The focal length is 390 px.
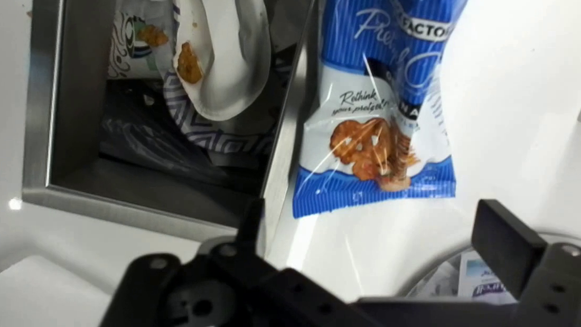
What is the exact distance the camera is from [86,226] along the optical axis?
0.29m

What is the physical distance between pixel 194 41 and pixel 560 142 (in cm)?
34.1

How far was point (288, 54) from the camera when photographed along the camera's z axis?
16.95 inches

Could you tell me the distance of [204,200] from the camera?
0.33 metres

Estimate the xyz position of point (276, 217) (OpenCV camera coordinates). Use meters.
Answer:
(-0.011, 0.041, 0.292)

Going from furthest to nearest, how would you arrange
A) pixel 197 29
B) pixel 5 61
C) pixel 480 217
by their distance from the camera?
pixel 197 29
pixel 5 61
pixel 480 217

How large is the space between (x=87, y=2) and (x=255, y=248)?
0.24 meters

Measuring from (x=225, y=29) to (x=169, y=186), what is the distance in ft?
0.51

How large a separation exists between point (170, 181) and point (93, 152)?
0.07 metres

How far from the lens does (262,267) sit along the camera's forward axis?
0.10m

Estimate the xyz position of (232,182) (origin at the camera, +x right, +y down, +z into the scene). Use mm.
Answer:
(-70, 23, 474)

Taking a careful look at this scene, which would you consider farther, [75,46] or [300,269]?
[300,269]

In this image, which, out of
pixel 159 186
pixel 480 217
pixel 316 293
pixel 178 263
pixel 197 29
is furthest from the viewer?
pixel 197 29

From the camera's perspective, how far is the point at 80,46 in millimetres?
278

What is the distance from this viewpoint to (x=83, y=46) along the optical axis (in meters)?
0.28

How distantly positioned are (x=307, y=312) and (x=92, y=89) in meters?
0.29

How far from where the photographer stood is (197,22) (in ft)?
1.30

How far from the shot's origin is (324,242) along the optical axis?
302mm

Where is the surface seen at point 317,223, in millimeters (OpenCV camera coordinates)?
(21, 47, 297)

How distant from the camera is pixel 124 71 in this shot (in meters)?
0.45

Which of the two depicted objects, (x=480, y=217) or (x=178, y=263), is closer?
(x=178, y=263)

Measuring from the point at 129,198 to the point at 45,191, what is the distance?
5.8 centimetres

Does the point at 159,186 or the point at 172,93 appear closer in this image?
the point at 159,186
